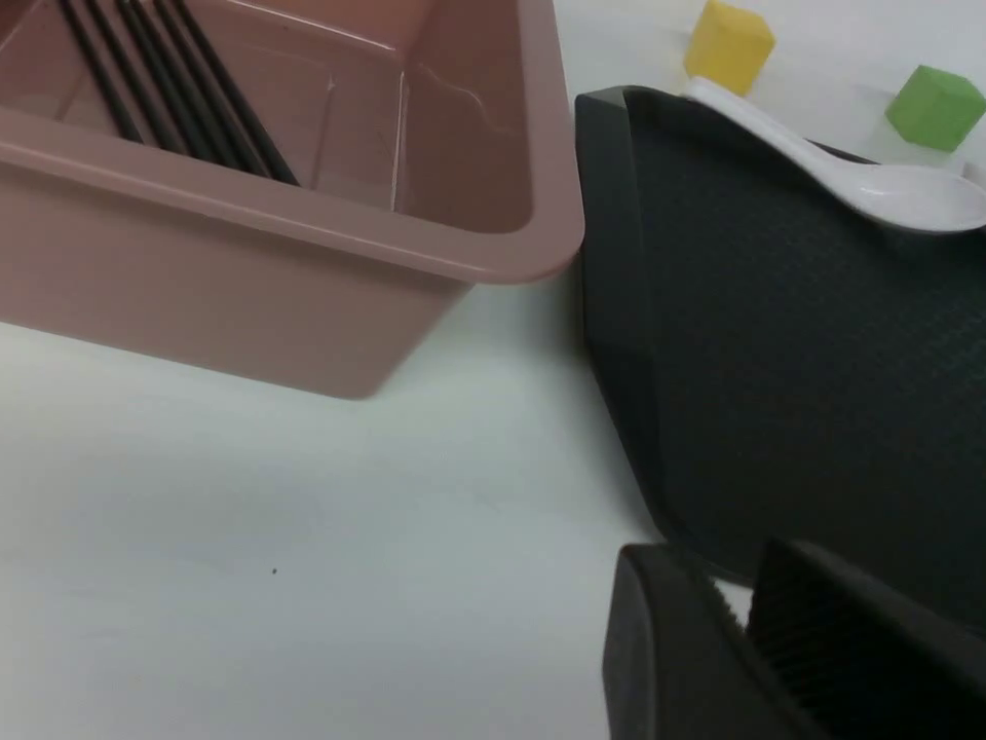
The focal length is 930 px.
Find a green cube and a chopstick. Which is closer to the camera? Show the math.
Green cube: pixel (939, 106), depth ≈ 56.6 cm
Chopstick: pixel (277, 160), depth ≈ 38.5 cm
Compare the depths: 38.5 < 56.6
Answer: chopstick
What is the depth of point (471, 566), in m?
0.269
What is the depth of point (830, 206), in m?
0.473
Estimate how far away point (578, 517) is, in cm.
29.2
